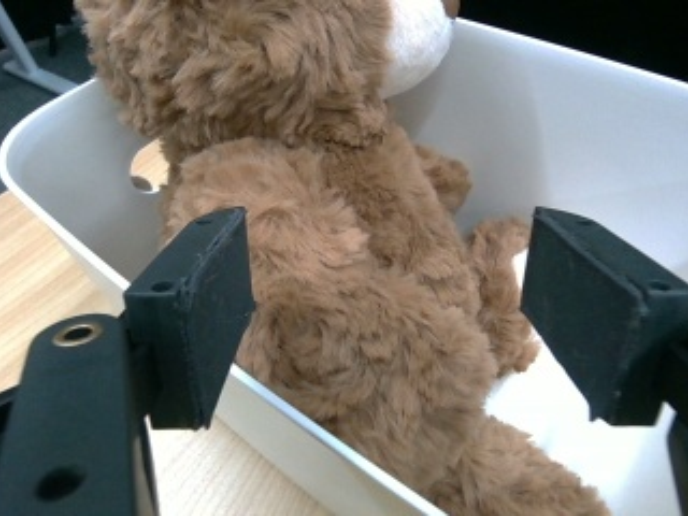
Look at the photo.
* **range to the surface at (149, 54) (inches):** 6
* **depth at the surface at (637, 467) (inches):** 9
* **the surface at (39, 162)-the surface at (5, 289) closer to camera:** surface at (39, 162)
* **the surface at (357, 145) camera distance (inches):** 7
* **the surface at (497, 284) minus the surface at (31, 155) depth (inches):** 2
